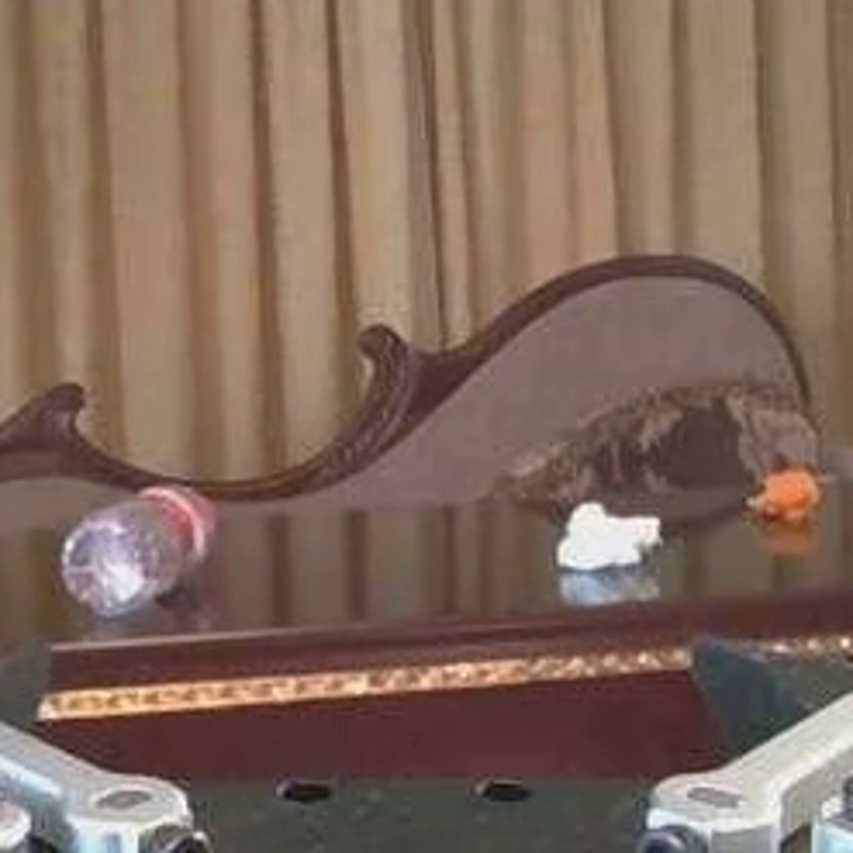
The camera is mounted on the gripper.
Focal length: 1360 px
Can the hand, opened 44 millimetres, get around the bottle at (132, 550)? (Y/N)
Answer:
N
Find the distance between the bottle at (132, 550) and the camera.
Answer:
From the lens, the bottle at (132, 550) is about 851 millimetres away.
